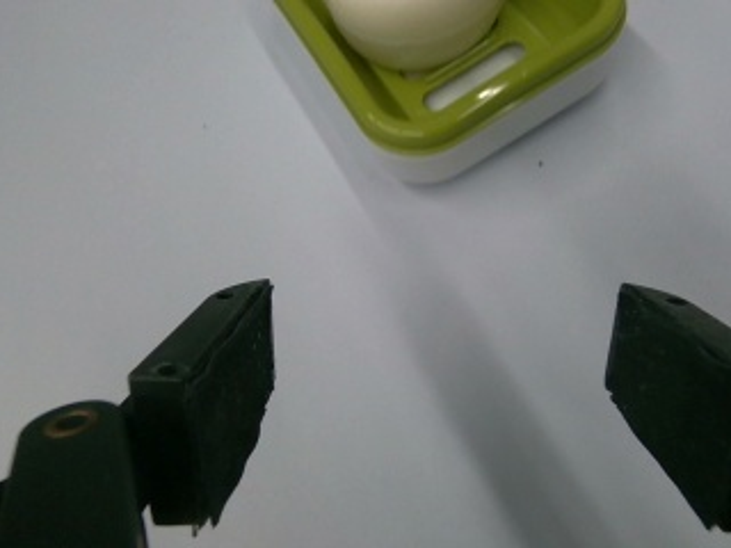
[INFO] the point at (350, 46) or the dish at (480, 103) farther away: point at (350, 46)
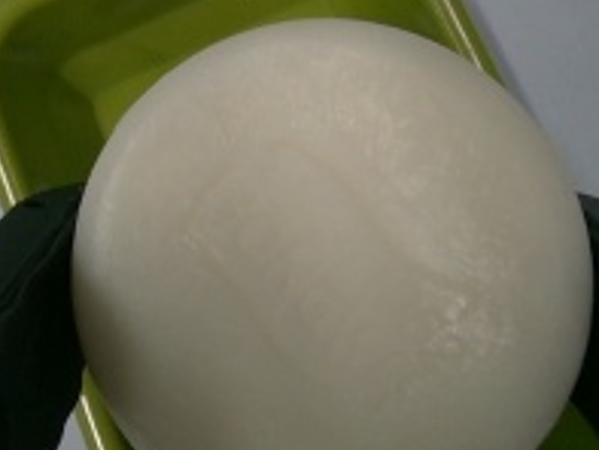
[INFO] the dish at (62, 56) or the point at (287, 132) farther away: dish at (62, 56)
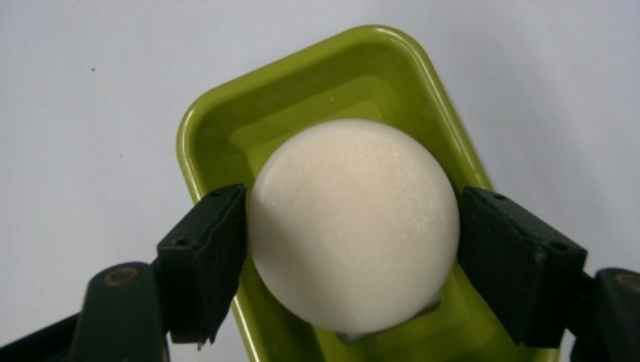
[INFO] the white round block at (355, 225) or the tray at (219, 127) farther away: tray
